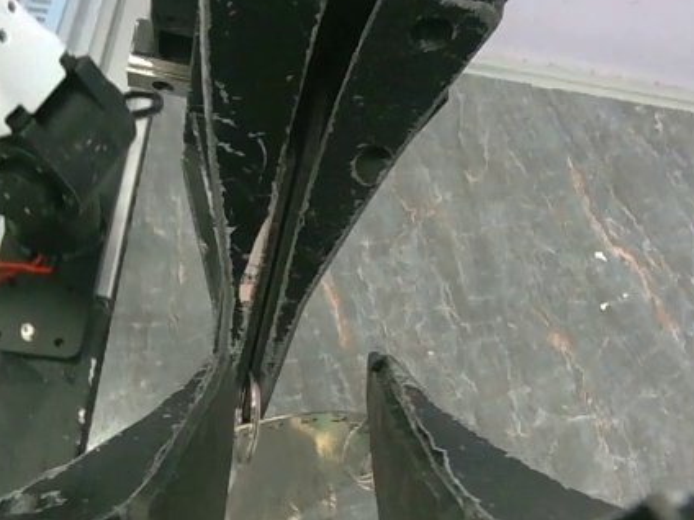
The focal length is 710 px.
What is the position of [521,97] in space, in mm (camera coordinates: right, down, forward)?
(161, -151, 674)

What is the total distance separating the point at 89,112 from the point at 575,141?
44.2 cm

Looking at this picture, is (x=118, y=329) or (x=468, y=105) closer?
(x=118, y=329)

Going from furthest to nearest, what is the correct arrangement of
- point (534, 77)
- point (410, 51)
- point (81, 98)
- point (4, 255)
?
point (534, 77) → point (4, 255) → point (81, 98) → point (410, 51)

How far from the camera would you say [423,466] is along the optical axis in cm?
8.7

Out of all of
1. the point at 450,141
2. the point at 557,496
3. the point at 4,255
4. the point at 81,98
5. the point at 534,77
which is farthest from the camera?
the point at 534,77

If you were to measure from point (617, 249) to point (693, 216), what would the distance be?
0.092 metres

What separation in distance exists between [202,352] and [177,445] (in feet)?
1.316

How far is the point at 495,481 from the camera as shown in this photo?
0.082m

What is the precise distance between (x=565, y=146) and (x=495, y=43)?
15.9 centimetres

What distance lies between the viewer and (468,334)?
537mm

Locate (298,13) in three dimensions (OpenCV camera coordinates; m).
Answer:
(-0.008, -0.041, 0.120)

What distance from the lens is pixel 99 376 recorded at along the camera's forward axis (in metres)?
0.461

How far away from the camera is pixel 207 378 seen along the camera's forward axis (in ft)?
0.402

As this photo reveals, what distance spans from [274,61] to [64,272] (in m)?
0.397

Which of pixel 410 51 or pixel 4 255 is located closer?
pixel 410 51

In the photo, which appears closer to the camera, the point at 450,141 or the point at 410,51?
the point at 410,51

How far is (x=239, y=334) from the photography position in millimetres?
170

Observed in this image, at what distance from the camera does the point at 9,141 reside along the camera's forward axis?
36.6 cm

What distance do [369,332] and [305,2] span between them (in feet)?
1.357

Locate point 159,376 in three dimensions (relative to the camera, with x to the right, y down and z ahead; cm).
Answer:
(-12.7, 7.9, 46.8)

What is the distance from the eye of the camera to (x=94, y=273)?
1.586ft

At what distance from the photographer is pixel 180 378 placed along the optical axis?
18.51 inches
